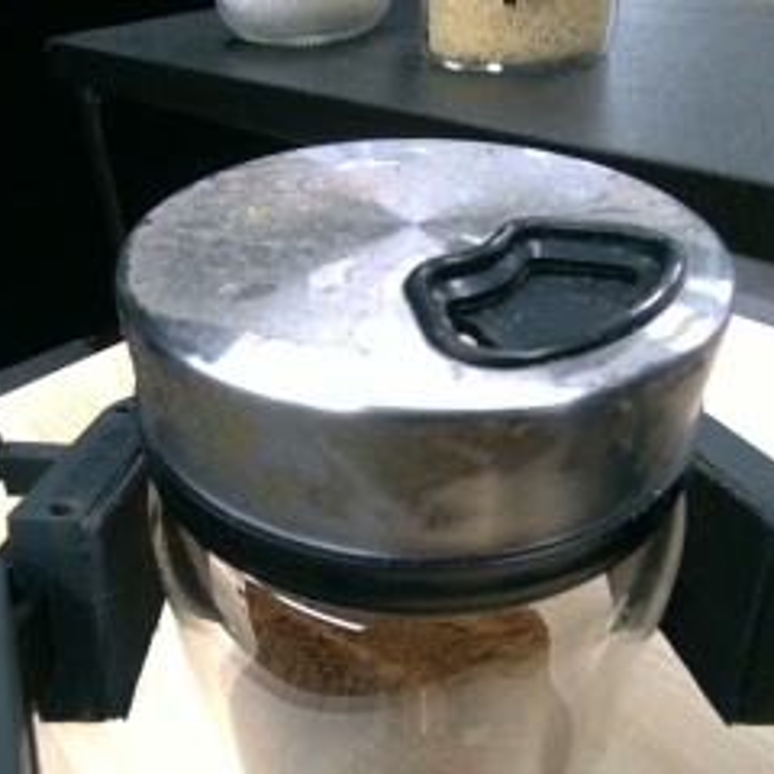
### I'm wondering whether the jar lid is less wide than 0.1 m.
yes

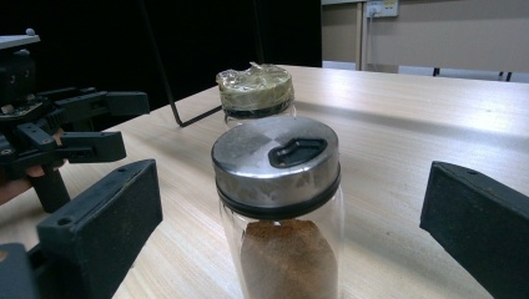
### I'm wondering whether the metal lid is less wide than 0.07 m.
yes

